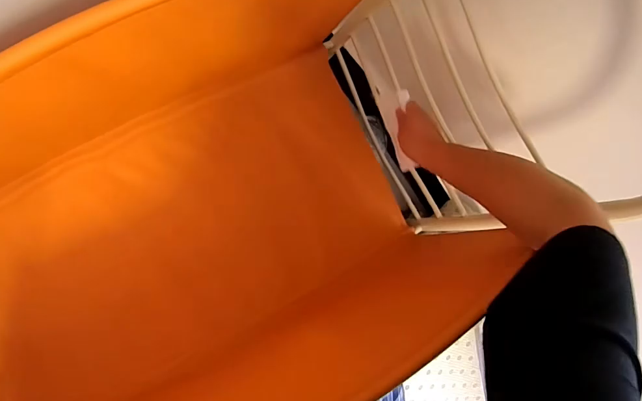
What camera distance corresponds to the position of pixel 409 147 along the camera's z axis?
20.64 inches

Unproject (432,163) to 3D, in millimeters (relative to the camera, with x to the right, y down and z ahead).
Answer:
(142, -45, 486)

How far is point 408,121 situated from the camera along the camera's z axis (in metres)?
0.544

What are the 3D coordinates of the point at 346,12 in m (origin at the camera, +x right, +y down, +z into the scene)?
(0.046, -0.262, 0.517)

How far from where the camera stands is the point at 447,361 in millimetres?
637

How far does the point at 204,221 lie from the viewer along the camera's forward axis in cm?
51.9

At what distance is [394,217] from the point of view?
2.067 feet

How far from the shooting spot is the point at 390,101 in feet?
1.870

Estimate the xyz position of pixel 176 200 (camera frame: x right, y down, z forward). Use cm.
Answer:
(-19.3, 0.0, 51.0)

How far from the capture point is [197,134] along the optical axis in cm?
52.4

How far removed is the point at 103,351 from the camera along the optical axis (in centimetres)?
45.4

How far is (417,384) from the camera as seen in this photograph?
601mm
